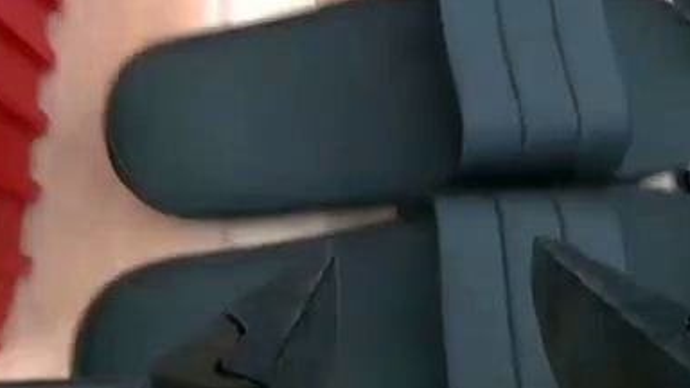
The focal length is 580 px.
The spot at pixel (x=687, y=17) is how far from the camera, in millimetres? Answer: approx. 235 mm
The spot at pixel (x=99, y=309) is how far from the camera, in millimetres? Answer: approx. 213 mm
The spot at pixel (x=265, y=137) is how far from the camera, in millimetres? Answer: approx. 235 mm
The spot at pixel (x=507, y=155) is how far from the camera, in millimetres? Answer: approx. 207 mm
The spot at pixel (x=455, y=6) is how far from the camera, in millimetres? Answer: approx. 212 mm
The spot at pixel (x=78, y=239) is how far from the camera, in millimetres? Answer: approx. 237 mm
